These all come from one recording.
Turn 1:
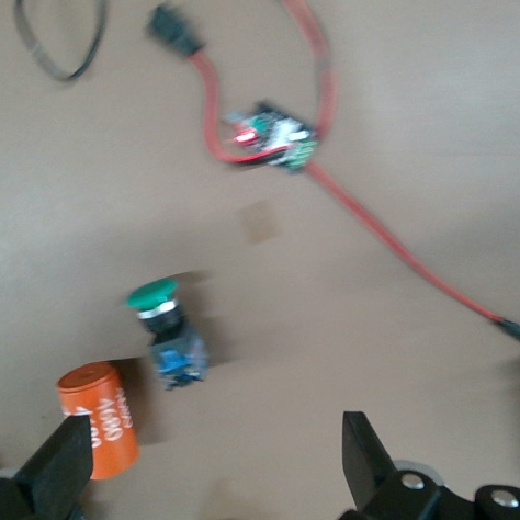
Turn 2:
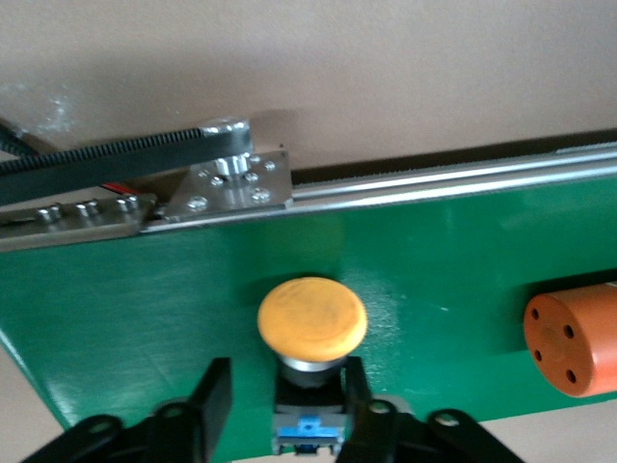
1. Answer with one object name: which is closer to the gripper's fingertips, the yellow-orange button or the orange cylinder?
The yellow-orange button
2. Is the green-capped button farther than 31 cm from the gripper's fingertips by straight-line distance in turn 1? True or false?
False
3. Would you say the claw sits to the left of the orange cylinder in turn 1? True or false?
False
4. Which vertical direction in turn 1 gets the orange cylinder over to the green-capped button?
Up
